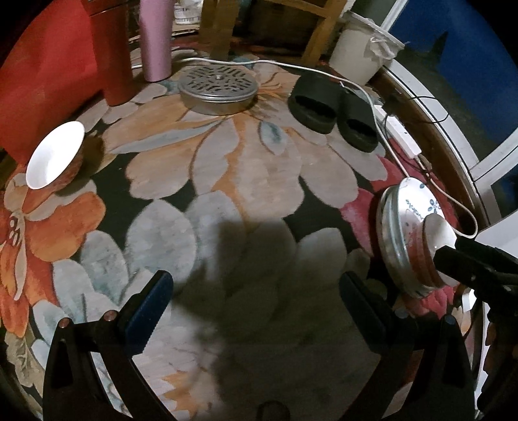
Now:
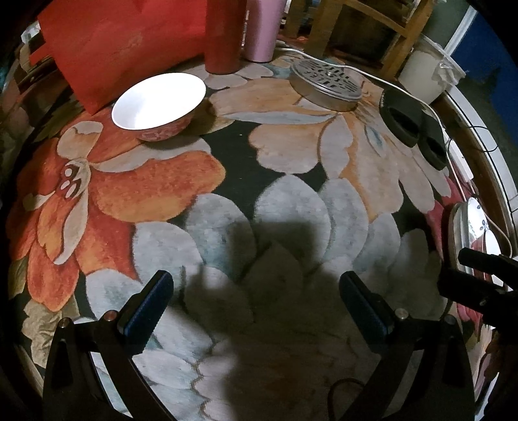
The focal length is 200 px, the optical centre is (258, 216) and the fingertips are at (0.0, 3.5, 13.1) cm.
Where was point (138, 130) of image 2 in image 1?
[40, 189]
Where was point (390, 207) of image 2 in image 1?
[281, 210]
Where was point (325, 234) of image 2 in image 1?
[190, 255]
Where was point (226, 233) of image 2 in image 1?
[106, 263]
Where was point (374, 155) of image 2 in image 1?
[266, 154]
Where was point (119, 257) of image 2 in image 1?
[47, 289]
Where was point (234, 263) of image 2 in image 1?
[114, 288]
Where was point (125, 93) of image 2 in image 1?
[36, 148]
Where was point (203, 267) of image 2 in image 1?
[95, 294]
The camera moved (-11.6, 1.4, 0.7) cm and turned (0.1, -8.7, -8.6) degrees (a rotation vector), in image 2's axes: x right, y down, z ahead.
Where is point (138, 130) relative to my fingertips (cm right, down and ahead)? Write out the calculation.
In image 1: (40, 189)
Lens distortion: too large to triangulate
Estimated depth ≈ 15.9 cm
Right of the camera ≈ -11.8 cm
Down from the camera ≈ -8.4 cm
From the fingertips = (right, down, depth) − fingertips = (-11.8, -8.4, 15.9) − (0.0, 3.5, 13.1) = (-11.8, -11.9, 2.8) cm
Would closing now pinch that exact spot? no
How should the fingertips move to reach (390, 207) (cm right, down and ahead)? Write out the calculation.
In image 1: (281, 210)
Lens distortion: too large to triangulate
Estimated depth ≈ 23.2 cm
Right of the camera ≈ 18.1 cm
Down from the camera ≈ -1.2 cm
From the fingertips = (right, down, depth) − fingertips = (18.1, -1.2, 23.2) − (0.0, 3.5, 13.1) = (18.1, -4.7, 10.1) cm
Would closing now pinch that exact spot? no
